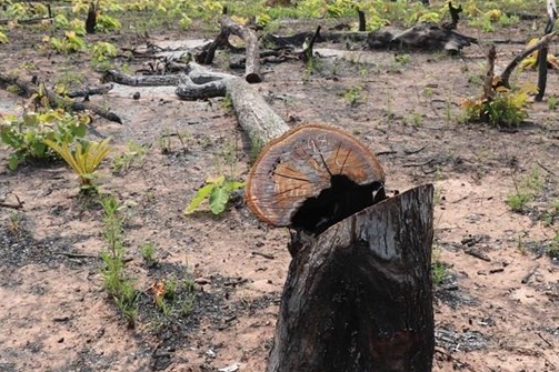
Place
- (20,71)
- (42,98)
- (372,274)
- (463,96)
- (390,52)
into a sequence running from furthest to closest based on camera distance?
1. (390,52)
2. (20,71)
3. (463,96)
4. (42,98)
5. (372,274)

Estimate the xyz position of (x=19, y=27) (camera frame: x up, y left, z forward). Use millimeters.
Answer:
(3669, 5999, 14338)

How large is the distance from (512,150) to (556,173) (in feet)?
2.26

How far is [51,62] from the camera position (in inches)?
408

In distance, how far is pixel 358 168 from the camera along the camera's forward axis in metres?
2.29

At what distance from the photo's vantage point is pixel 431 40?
1113 cm

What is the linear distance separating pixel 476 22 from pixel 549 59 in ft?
17.3

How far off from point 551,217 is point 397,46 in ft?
25.6

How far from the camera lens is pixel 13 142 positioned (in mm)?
5350

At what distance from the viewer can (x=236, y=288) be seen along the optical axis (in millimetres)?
3495

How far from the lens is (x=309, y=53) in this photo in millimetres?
10095

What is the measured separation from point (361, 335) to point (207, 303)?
131 centimetres

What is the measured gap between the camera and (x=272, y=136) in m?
5.13

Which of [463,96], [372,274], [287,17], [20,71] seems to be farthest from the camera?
[287,17]

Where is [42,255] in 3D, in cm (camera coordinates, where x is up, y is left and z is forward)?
(-44, 148, 389)

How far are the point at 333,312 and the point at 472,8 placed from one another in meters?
15.4

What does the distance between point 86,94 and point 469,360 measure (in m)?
5.85

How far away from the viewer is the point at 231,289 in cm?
348

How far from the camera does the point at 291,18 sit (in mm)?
17004

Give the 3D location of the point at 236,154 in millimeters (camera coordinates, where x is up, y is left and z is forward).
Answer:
(287, 399, 5681)

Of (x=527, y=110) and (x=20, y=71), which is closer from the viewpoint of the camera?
(x=527, y=110)

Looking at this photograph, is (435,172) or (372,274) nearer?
(372,274)

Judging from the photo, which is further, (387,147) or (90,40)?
(90,40)
